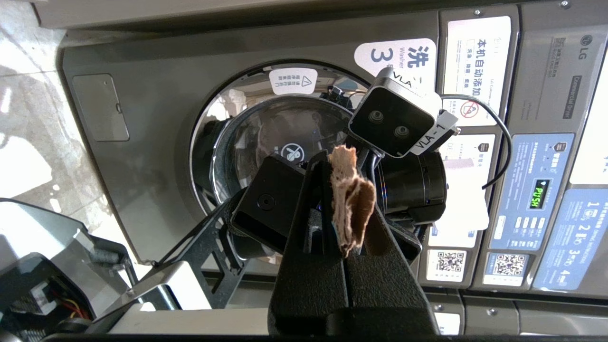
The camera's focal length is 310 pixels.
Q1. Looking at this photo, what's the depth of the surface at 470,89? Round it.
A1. It's 53 centimetres away.

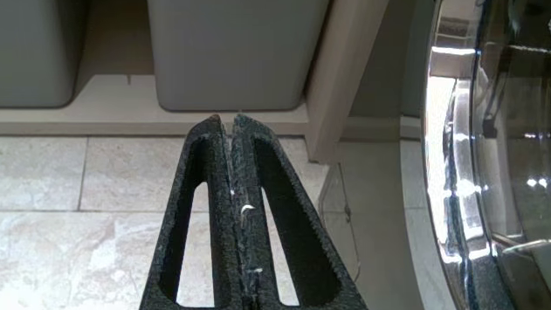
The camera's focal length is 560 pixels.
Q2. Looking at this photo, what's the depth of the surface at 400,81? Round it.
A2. It's 60 centimetres away.

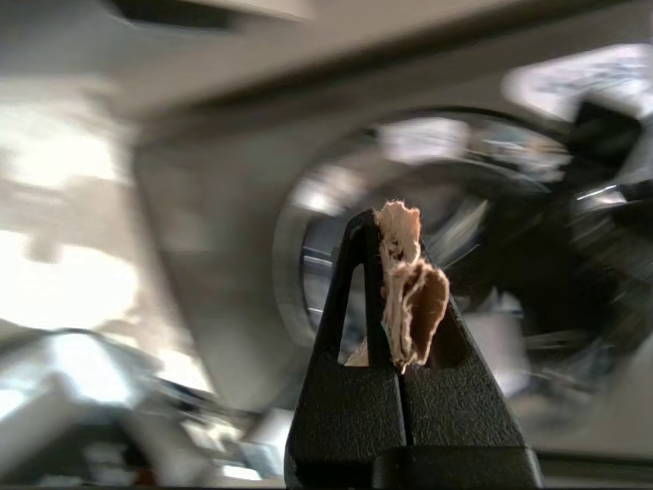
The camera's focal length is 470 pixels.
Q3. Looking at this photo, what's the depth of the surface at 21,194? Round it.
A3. It's 78 centimetres away.

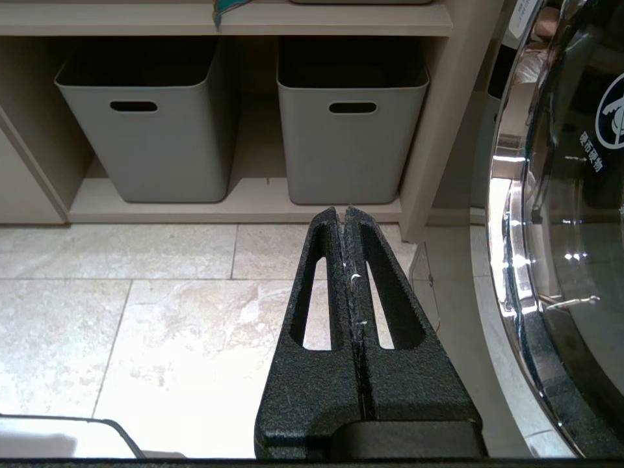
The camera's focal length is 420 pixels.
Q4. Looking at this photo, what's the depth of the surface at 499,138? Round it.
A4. It's 44 centimetres away.

